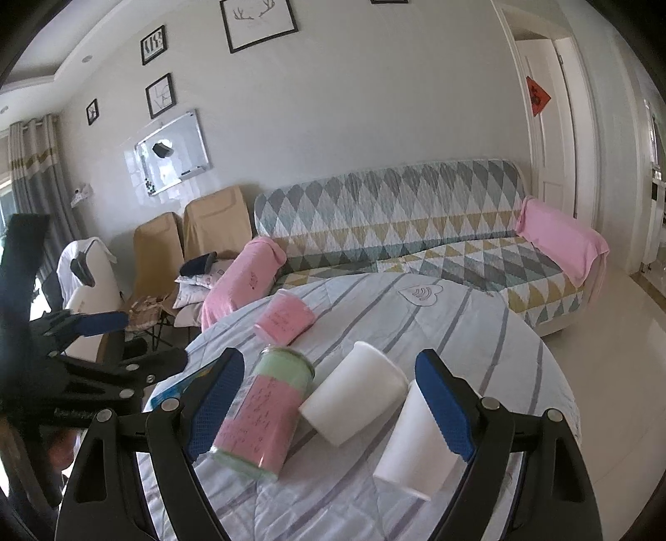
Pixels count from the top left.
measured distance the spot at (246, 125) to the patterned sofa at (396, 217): 100 centimeters.
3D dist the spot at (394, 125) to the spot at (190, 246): 145 centimeters.
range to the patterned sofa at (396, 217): 124 centimeters.
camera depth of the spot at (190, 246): 150 centimeters.
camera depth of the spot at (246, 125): 123 centimeters.
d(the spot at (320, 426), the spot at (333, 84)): 152 centimeters.
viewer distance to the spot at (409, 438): 15 centimeters.
